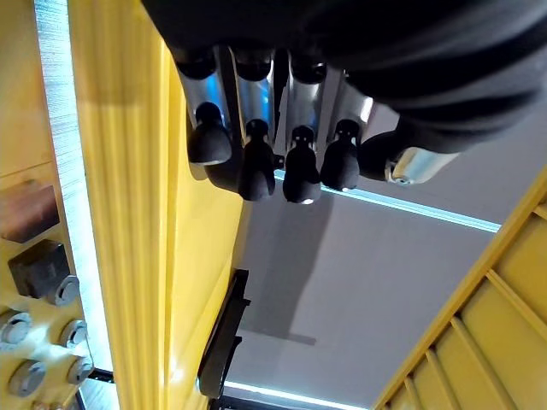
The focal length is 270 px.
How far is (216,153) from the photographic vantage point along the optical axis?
101 mm

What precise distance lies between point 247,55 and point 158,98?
2.81 inches

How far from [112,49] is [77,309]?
1.059 metres

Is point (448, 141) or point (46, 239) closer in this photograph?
point (448, 141)

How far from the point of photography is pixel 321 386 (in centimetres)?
126.5

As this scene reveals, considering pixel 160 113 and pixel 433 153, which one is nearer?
pixel 433 153

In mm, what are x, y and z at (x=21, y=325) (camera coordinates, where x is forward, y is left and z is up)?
(674, 651, -265)

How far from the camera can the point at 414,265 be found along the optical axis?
97.6 centimetres

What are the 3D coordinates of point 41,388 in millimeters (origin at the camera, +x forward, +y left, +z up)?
(815, 730, -517)

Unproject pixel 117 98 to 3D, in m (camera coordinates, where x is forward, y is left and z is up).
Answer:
(0.129, 0.077, 0.058)

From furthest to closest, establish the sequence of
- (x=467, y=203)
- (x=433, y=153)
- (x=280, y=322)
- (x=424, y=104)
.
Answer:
(x=280, y=322)
(x=467, y=203)
(x=433, y=153)
(x=424, y=104)

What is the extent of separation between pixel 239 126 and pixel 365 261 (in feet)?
3.129

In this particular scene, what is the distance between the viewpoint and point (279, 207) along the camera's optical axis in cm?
92.6

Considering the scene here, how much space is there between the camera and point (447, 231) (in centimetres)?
91.1

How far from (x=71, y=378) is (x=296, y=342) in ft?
2.796

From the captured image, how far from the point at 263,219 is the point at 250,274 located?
0.826 feet

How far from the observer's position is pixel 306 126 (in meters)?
0.102

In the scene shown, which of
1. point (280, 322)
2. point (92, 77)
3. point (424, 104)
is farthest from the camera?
point (280, 322)

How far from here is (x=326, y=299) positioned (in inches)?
42.30

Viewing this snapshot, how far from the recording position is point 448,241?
926 mm

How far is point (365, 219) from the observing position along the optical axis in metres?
0.914

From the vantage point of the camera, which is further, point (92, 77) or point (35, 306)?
point (35, 306)

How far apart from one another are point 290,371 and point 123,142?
1.350 metres
